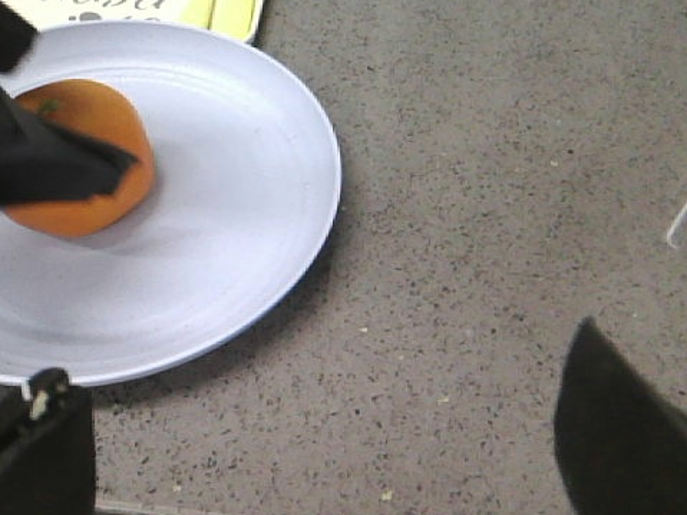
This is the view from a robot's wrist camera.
In the real scene, the spot at (673,376) and the spot at (673,169) are separated by 13 cm, point to point.
In the real scene, the spot at (13,158) and the spot at (591,459) are separated by 20 cm, point to point.
In the real scene, the spot at (413,195) and the spot at (478,481) are separated by 15 cm, point to point.
The estimated depth of the spot at (13,158) from the camera is 23 cm.
Between the spot at (413,195) and the spot at (673,376), the one closer to the camera is the spot at (673,376).
The spot at (486,215) is at a depth of 36 cm.
Behind the spot at (478,481), at a greater camera distance, sits the spot at (673,169), by 11 cm.
The spot at (591,459) has a depth from the camera of 11 cm.
